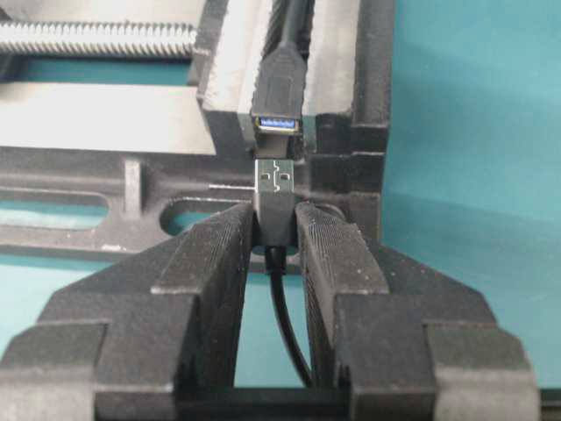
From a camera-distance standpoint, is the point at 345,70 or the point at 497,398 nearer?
the point at 497,398

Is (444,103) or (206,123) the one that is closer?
(206,123)

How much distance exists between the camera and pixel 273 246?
0.17 m

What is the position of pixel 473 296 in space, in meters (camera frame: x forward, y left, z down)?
(0.089, -0.031, 0.012)

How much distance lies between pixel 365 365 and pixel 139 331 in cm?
3.1

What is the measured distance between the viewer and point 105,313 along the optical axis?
0.271ft

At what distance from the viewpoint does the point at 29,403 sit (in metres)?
0.07

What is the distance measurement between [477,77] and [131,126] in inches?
6.83

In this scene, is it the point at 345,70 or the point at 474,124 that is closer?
the point at 345,70

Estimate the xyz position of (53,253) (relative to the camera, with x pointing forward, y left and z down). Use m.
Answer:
(0.227, 0.089, 0.014)

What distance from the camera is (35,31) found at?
0.861ft

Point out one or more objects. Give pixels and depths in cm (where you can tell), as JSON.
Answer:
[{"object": "fixed female connector", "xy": [279, 92], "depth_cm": 20.6}, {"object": "vise", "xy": [132, 115], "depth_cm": 24.0}, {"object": "USB cable", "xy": [276, 188]}]

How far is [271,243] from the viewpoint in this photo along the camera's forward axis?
0.17 metres

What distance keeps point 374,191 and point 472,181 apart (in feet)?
0.15

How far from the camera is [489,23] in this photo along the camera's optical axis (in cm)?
31.3

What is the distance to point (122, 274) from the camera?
9.6 cm

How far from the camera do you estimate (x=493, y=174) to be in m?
0.25

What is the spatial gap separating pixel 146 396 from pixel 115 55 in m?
0.23
